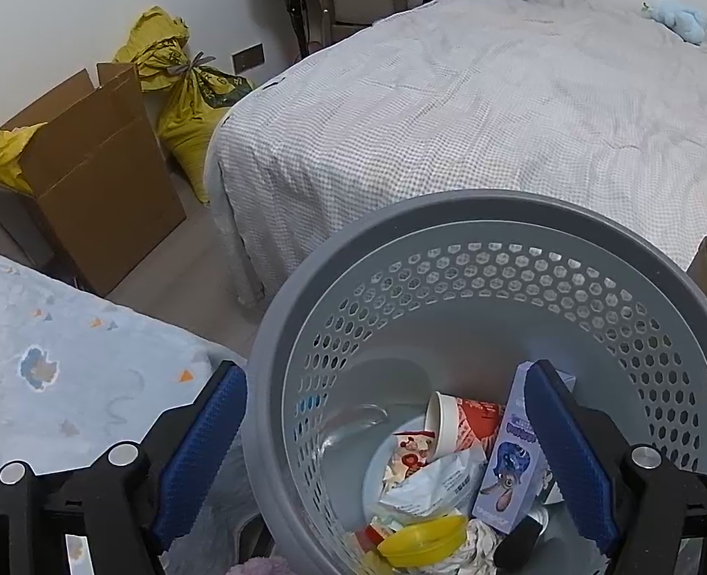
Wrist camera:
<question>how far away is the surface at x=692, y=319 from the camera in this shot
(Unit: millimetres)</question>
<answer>194 mm</answer>
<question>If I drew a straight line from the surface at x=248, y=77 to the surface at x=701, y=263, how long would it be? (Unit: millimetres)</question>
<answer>1764 mm</answer>
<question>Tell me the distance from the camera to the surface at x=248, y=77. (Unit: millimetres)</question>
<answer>1607 mm</answer>
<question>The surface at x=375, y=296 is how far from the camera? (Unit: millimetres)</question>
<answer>281 mm</answer>
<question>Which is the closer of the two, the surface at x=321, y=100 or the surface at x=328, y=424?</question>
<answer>the surface at x=328, y=424</answer>
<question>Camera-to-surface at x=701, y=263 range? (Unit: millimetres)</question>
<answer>255 mm</answer>
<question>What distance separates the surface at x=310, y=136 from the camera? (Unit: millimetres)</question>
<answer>566 mm</answer>
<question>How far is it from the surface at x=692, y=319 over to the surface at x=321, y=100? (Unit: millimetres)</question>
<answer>595 mm</answer>
